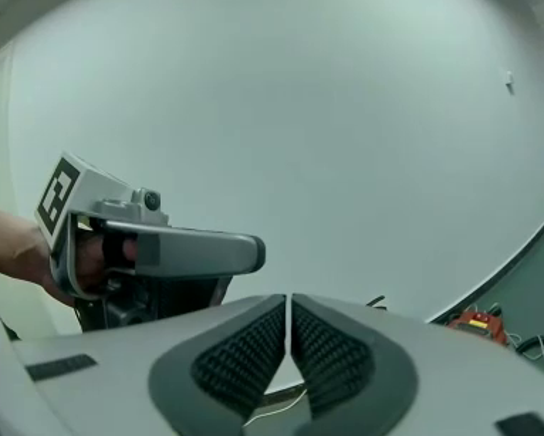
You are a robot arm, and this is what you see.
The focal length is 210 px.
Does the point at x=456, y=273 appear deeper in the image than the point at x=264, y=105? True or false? True
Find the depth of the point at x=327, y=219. Roughly 81 centimetres from the viewpoint.
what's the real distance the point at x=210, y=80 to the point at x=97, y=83 About 50 centimetres, straight-line.
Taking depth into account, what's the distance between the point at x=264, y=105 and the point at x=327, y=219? I'd say 49 centimetres.
